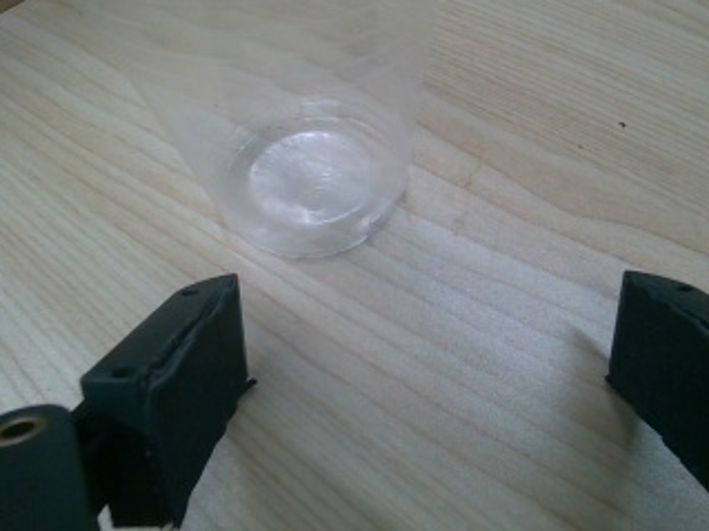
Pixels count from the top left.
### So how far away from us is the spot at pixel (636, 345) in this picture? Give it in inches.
Around 3.0in.

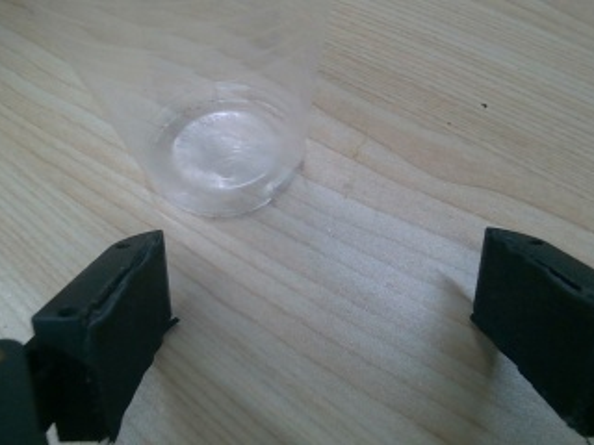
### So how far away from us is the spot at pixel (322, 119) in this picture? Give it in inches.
Around 5.3in.

